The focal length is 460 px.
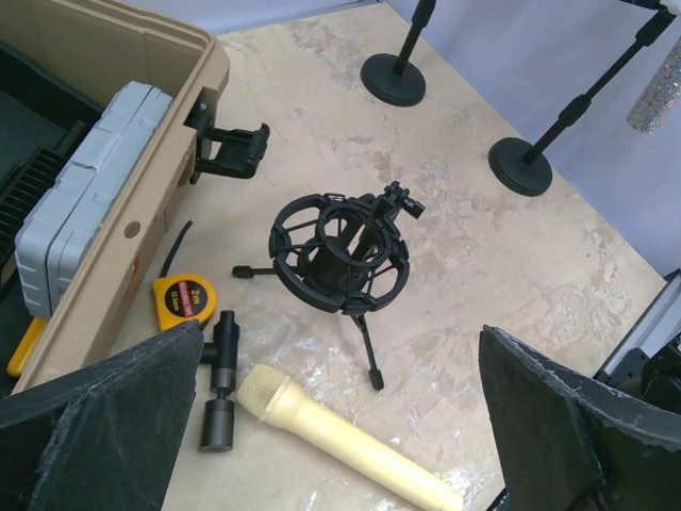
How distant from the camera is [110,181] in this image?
0.35m

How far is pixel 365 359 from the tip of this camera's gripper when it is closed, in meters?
0.35

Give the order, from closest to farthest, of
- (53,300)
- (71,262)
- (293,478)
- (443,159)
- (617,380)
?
(71,262) < (53,300) < (293,478) < (617,380) < (443,159)

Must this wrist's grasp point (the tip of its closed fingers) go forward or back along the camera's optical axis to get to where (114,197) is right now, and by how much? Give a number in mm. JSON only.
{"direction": "forward", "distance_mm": 195}

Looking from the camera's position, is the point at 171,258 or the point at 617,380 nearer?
the point at 171,258

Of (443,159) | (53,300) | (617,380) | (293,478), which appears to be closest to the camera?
(53,300)

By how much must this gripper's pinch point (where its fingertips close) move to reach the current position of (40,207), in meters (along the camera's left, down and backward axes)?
(0.202, -0.058, -0.170)

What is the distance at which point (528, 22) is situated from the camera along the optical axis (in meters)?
0.71

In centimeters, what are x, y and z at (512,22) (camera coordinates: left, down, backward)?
(-28.1, -38.0, -73.0)

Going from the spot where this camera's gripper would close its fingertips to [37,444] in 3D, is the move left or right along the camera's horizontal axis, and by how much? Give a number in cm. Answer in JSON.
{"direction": "left", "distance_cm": 4.8}

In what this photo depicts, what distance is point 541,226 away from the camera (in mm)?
672

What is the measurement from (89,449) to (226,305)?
0.40 m

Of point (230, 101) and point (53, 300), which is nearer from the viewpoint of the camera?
point (53, 300)

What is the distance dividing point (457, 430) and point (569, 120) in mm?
449

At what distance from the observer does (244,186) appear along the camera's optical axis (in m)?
0.56

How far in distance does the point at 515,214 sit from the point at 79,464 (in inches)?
26.34

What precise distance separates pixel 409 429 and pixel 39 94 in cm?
48.9

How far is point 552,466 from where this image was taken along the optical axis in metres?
0.09

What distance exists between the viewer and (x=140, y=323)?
0.45 metres

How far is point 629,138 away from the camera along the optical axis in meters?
0.67

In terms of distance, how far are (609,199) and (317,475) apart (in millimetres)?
632

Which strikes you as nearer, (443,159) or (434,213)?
(434,213)

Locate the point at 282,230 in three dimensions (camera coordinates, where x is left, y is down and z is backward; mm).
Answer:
(36, -16, -292)

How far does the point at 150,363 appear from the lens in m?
0.11

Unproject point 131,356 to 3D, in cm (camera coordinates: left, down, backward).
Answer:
(4.9, 2.4, -11.1)

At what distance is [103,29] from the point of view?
42.1 cm

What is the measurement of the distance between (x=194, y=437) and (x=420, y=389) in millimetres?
232
